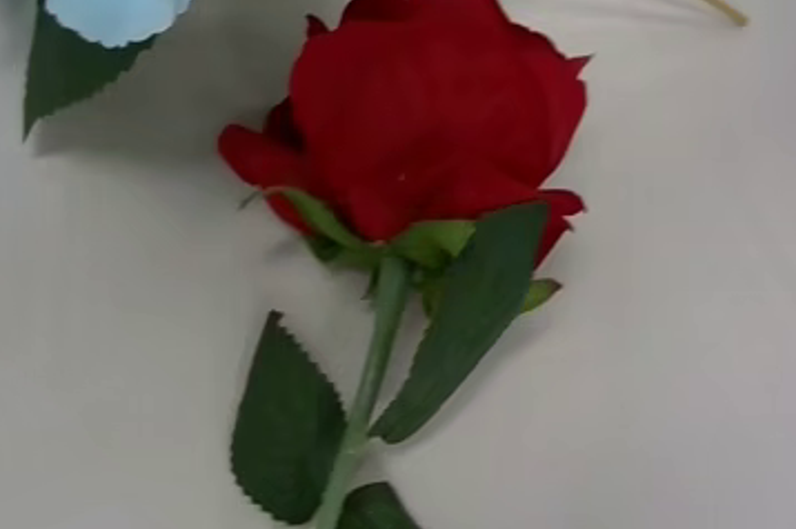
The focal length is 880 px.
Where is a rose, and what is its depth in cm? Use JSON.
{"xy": [428, 110], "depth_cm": 19.4}
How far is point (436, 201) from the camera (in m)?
0.196
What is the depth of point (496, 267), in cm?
19.9
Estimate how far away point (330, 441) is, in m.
0.225
